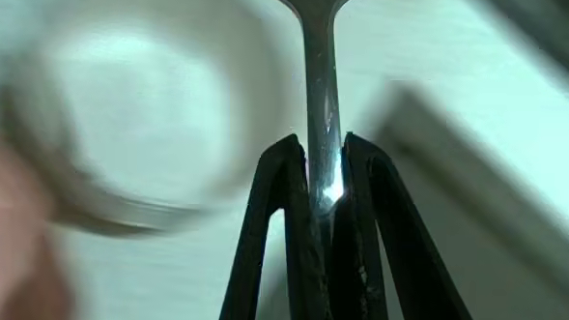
Of the spot at x=40, y=269 and the spot at x=265, y=125, the one in front from the camera's view is the spot at x=40, y=269.
